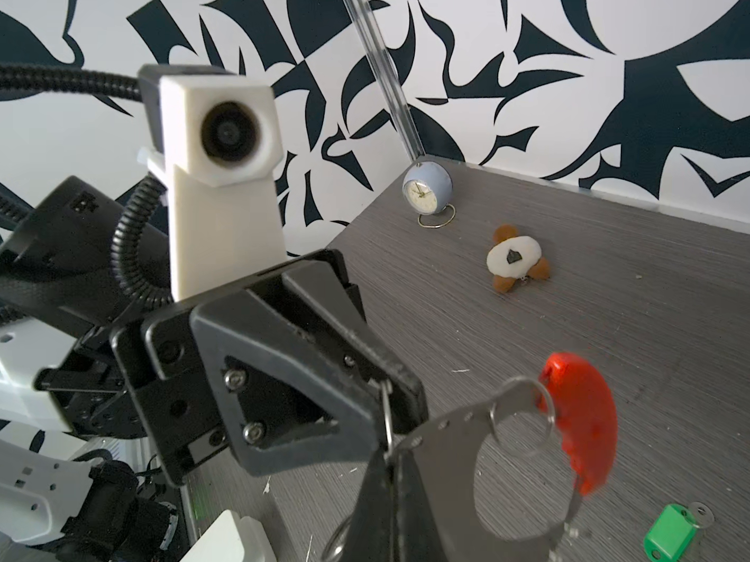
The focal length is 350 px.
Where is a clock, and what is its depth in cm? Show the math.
Pixel: (427, 185)
Opposite edges: (407, 202), (452, 186)
Size in the image = √((452 − 407)² + (202 − 186)²) = 48 px
True size ≈ 8.9 cm
Depth = focal length × true size / size in the image = 350 × 8.9 / 48 = 64.9 cm
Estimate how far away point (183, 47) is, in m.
0.579
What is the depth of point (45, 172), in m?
0.529
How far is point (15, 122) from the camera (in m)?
0.495
